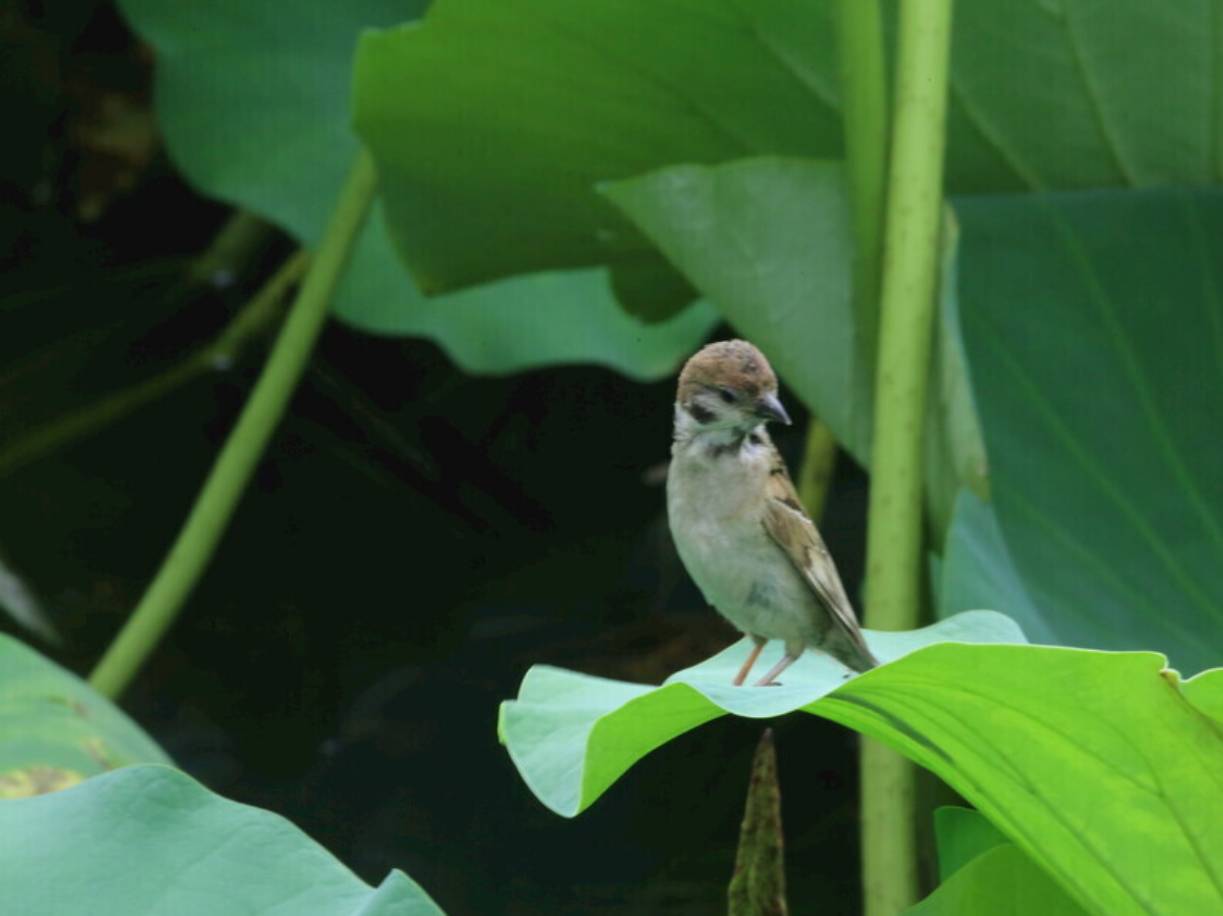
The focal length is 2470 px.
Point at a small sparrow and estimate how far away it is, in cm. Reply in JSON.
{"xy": [750, 514], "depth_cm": 74.9}
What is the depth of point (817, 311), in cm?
87.8
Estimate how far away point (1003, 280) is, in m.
0.937
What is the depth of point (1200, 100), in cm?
93.1
